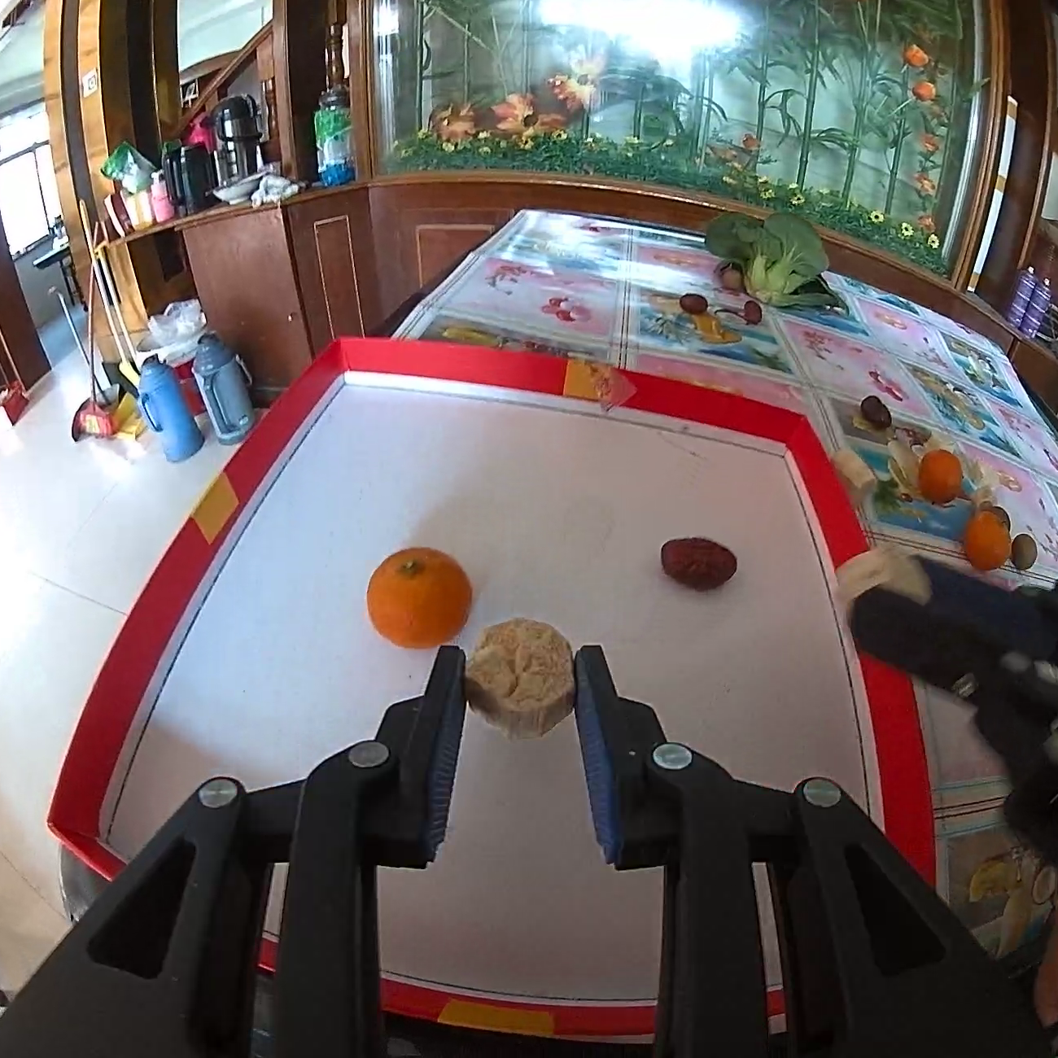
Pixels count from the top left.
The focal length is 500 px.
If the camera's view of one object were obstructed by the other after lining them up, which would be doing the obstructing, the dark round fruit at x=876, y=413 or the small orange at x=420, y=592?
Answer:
the small orange
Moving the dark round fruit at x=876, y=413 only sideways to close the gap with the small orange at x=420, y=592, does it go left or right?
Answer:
left
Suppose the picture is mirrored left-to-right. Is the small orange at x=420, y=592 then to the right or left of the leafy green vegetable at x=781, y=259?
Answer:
right
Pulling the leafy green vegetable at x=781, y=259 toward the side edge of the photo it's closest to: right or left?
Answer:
right
